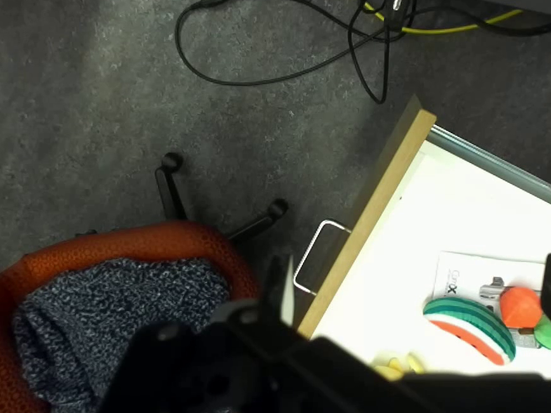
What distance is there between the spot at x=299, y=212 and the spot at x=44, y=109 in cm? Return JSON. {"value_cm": 85.4}
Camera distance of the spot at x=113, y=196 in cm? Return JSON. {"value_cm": 157.5}
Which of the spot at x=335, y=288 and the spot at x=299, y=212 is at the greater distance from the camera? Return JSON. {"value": "spot at x=299, y=212"}
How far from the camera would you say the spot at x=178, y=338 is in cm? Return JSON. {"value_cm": 10.9}
